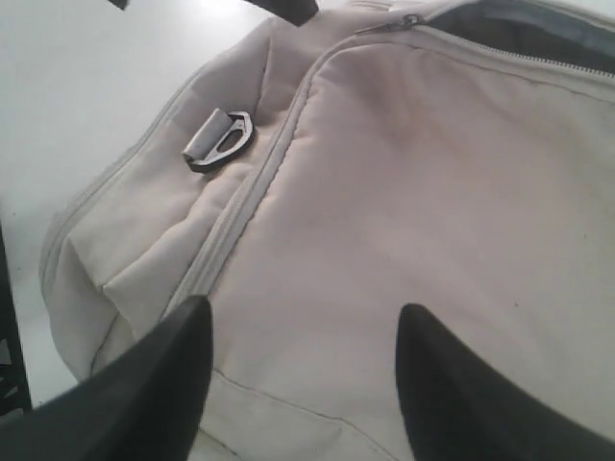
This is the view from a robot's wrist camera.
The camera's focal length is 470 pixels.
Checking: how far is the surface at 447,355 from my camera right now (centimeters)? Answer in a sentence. The distance from the camera to the surface at 447,355 is 9.1 cm.
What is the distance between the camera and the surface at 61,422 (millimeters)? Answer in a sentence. From where the picture was taken, the surface at 61,422 is about 66 mm away.
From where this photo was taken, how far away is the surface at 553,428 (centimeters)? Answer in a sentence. The distance from the camera to the surface at 553,428 is 6.9 cm.
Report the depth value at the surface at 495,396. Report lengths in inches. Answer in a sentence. The surface at 495,396 is at a depth of 3.1 in.
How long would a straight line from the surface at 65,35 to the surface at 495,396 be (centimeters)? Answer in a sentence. Measured in 3D, the distance from the surface at 65,35 to the surface at 495,396 is 62.5 cm.
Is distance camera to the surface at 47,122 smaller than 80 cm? yep
